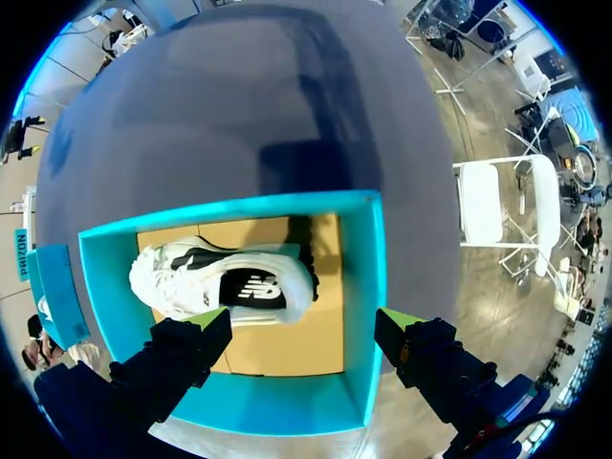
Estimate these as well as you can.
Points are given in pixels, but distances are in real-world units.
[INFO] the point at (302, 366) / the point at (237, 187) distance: 31.5 centimeters
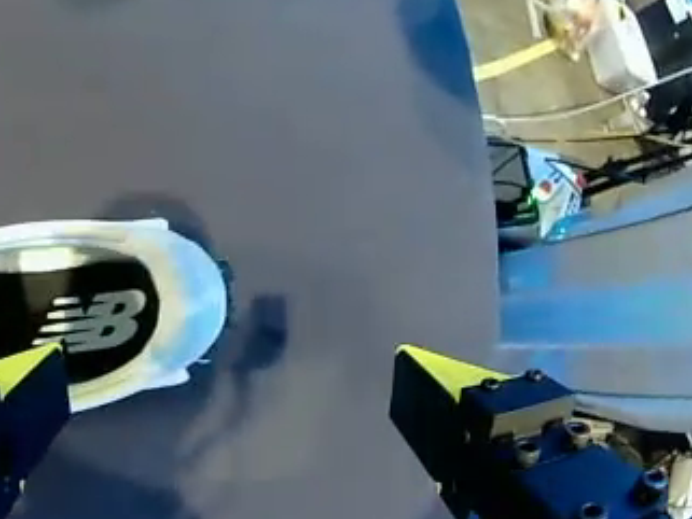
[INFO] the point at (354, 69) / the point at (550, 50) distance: 177.6 centimeters
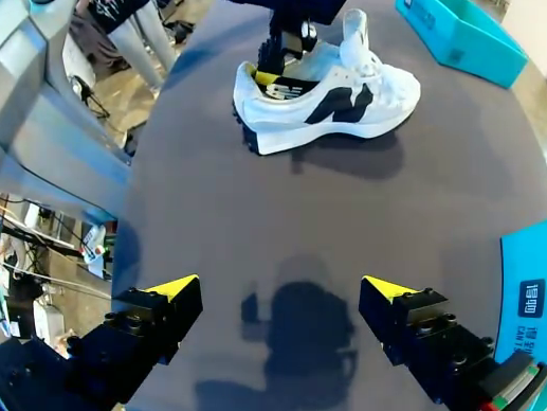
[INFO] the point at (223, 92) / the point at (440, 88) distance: 43.8 centimeters
